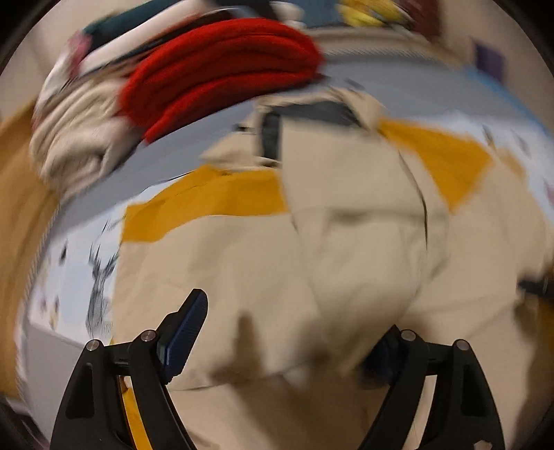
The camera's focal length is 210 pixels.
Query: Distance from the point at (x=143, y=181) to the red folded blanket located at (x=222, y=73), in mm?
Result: Approx. 342 millimeters.
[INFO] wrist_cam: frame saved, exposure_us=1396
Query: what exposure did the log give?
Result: The log gives an exposure of 1396 us.
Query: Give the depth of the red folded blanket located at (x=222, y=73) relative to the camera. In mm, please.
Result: Approx. 425 millimeters.
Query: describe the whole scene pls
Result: Beige cloth with mustard parts is spread out under a black gripper, with a raised, blurry fold of it between the fingers. Behind it is a grey surface with a stack of folded textiles at the upper left, including red and cream ones. The background is out of focus, and there's a strip of wood-coloured surface at the left edge.
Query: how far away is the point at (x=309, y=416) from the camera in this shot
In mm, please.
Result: Approx. 107 millimeters.
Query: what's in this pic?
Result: A black two-fingered gripper is over a piece of beige and mustard fabric on a table, with more folded cloth behind it.
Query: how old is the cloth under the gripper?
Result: Can't tell from a photo.
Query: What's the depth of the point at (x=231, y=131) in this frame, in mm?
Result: Approx. 402 millimeters.
